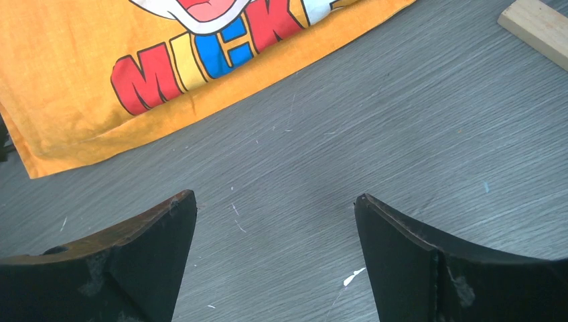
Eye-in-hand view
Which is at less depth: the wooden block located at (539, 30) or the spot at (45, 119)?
The wooden block located at (539, 30), it seems.
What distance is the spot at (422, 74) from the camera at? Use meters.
The depth is 0.284m.
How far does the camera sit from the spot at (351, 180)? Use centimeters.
The spot at (351, 180) sits about 29.4cm away.
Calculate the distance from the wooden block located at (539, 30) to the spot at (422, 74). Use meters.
Around 0.091m.
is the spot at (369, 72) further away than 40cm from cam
No
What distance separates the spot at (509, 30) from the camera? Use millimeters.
Around 262mm.
